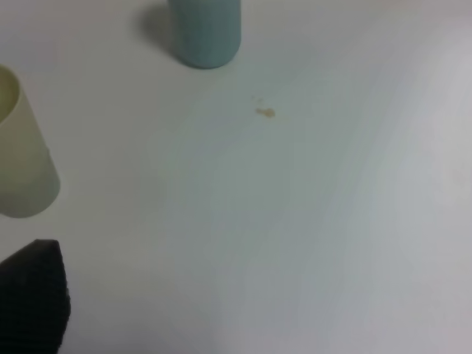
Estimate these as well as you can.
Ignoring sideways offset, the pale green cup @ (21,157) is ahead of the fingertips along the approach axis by 22cm.
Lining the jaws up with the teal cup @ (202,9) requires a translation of 5cm to the left and 2cm up.
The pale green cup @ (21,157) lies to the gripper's left.
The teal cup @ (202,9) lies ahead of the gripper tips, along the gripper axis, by 35cm.
